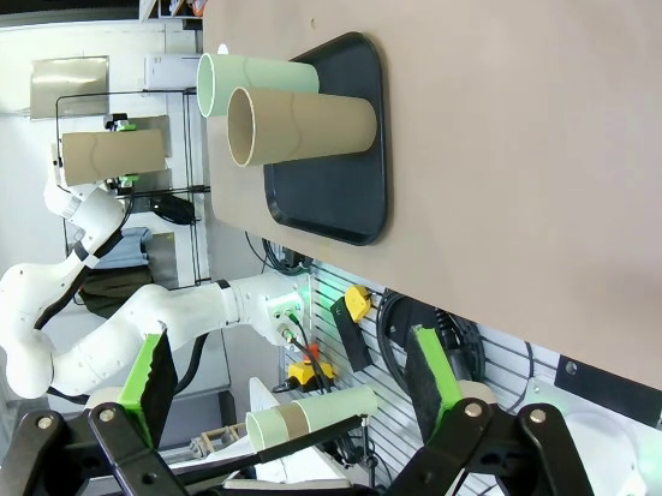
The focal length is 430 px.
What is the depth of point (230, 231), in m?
3.80
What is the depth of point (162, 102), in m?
4.13
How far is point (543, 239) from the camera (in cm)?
31.0
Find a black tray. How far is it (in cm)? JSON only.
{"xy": [333, 196], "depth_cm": 60.1}
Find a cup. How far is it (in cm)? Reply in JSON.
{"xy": [221, 75], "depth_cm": 52.2}
